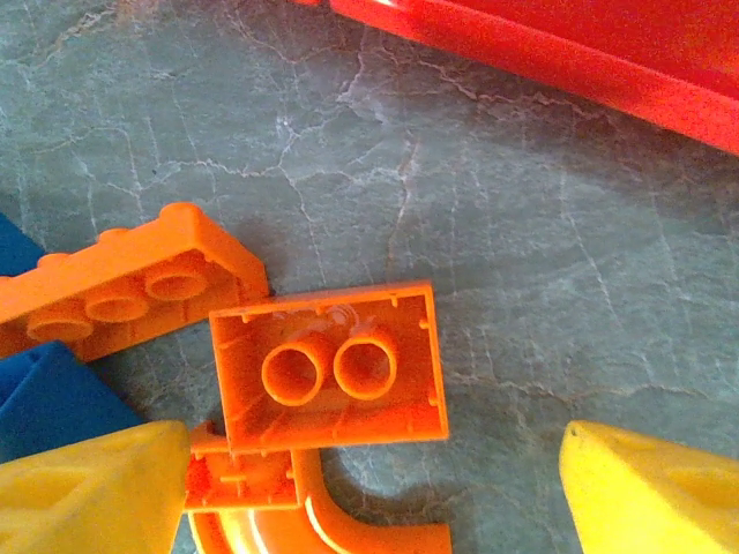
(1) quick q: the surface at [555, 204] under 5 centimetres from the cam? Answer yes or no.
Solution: no
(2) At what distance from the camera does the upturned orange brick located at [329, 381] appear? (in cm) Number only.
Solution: 10.0
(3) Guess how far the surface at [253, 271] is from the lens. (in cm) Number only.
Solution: 11.1
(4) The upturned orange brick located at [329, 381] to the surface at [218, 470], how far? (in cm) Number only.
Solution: 3.4
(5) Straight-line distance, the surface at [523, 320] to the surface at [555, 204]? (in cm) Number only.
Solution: 2.9
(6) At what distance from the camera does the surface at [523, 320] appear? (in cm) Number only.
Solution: 11.2
